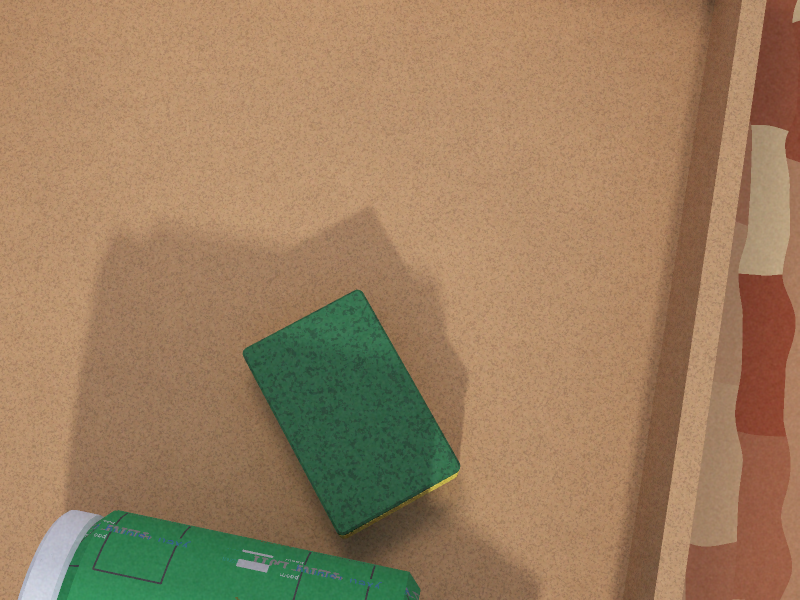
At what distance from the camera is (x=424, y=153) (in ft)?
1.988

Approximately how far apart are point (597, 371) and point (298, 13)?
9.38 inches

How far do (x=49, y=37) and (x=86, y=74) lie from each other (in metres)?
0.029

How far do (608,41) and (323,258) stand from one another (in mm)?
185

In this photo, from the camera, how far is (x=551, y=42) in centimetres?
62.2

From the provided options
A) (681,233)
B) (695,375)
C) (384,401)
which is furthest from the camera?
(681,233)

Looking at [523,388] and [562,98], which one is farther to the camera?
[562,98]

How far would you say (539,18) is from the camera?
62.6cm

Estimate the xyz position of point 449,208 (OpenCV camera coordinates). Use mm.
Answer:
(24, -45, 598)

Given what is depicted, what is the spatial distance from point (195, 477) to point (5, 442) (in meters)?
0.091

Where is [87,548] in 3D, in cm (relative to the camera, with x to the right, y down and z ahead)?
(-12.2, 9.7, 47.6)

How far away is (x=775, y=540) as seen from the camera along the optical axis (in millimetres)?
558

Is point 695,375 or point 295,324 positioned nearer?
point 695,375

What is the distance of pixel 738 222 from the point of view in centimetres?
59.9

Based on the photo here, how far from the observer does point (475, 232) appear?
595mm

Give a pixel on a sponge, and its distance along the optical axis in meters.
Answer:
[351, 413], 0.546 meters

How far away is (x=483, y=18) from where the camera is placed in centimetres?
62.6

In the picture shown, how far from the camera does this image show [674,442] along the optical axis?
1.640 ft
